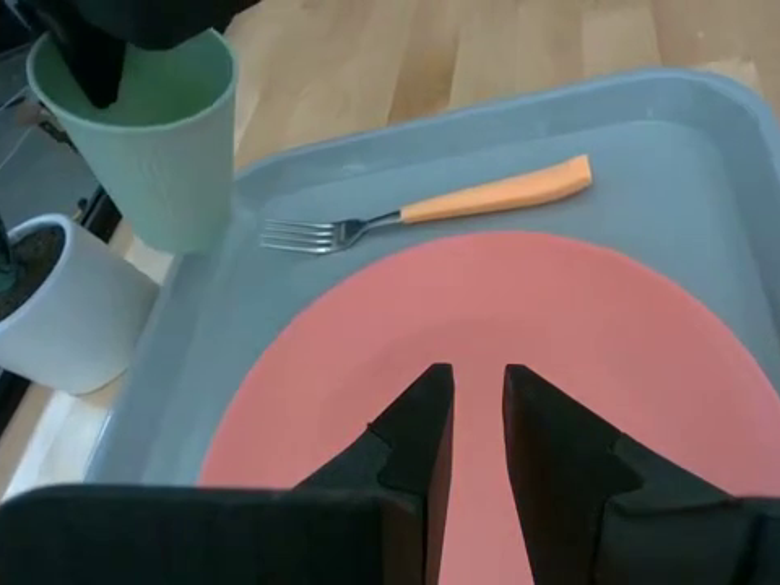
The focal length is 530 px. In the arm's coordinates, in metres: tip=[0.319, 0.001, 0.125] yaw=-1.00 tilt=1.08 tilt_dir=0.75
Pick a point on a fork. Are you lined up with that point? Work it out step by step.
Fork: at (545, 186)
Where the gripper would land if it went straight down: (554, 547)
Error right in the image ≈ 0.026 m
Error up in the image ≈ 0.178 m
Image right, in the arm's axes = (cos(yaw), sin(yaw)) = (cos(-1.00), sin(-1.00)) = (0.540, -0.841)
Image up, in the arm's axes = (-sin(yaw), cos(yaw)) = (0.841, 0.540)
Move = error right × image right + error up × image up = 0.026 × (0.540, -0.841) + 0.178 × (0.841, 0.540) = (0.164, 0.074) m
Goal = tip + move = (0.319, 0.001) + (0.164, 0.074) = (0.483, 0.075) m
Length of the move = √(0.164² + 0.074²) = 0.180 m
Lined up (within 0.02 m)? 0.180 ≥ 0.02, so no
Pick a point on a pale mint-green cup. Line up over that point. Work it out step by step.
Pale mint-green cup: at (155, 140)
Where the gripper would land if it went straight down: (554, 547)
Error right in the image ≈ -0.125 m
Error up in the image ≈ 0.134 m
Image right, in the arm's axes = (cos(yaw), sin(yaw)) = (cos(-1.00), sin(-1.00)) = (0.540, -0.841)
Image up, in the arm's axes = (-sin(yaw), cos(yaw)) = (0.841, 0.540)
Move = error right × image right + error up × image up = -0.125 × (0.540, -0.841) + 0.134 × (0.841, 0.540) = (0.045, 0.177) m
Goal = tip + move = (0.319, 0.001) + (0.045, 0.177) = (0.364, 0.178) m
Length of the move = √(0.045² + 0.177²) = 0.183 m
Lined up before the move (within 0.02 m)? 0.183 ≥ 0.02, so no
